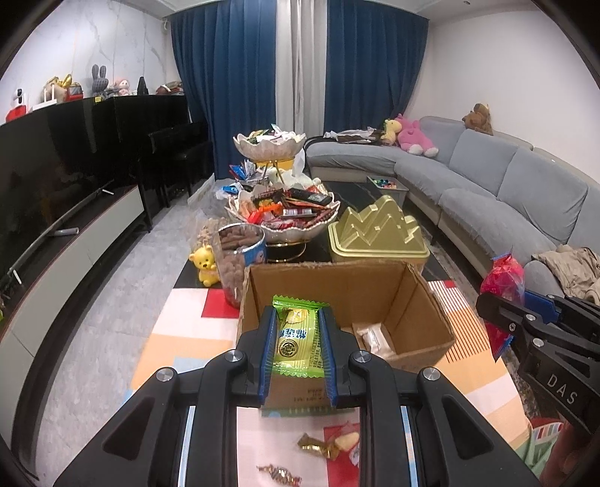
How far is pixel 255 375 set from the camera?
0.236ft

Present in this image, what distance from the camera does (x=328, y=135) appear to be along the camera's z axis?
1.981 m

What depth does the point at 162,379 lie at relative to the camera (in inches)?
2.42

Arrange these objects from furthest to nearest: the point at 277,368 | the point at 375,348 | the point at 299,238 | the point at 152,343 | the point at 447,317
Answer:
the point at 299,238 → the point at 152,343 → the point at 375,348 → the point at 447,317 → the point at 277,368

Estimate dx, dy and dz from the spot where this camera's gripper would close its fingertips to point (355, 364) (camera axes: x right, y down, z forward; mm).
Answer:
(21, 4, -58)

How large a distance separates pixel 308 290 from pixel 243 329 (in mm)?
127

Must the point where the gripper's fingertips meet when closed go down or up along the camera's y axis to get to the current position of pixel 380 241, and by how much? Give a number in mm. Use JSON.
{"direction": "up", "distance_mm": 60}

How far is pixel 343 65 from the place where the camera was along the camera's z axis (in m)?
1.864

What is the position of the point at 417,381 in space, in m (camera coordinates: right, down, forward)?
(0.042, 0.045, 0.064)

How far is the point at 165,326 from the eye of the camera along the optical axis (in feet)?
1.254

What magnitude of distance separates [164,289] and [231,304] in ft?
2.666

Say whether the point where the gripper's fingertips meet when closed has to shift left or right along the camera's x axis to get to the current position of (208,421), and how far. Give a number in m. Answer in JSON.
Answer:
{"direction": "left", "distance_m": 0.024}

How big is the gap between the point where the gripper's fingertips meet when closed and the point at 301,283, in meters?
0.185

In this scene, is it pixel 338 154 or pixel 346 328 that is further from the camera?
pixel 338 154

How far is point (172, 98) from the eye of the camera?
172.6 cm

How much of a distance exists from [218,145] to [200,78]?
2.809 feet

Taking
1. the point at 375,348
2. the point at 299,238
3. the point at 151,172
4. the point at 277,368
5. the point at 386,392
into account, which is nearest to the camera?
the point at 386,392

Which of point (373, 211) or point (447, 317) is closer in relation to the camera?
point (447, 317)

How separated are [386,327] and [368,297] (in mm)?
89

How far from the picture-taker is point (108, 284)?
1.019 meters

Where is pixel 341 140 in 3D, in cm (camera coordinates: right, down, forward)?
(39.2, -102.6, 187.3)

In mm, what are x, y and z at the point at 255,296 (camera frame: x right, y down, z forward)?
(-59, 60, 322)

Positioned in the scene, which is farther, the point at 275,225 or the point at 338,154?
the point at 338,154

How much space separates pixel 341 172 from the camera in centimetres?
181.6

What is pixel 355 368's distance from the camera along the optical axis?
72mm

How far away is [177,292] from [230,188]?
435 millimetres

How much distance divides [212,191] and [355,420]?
0.614m
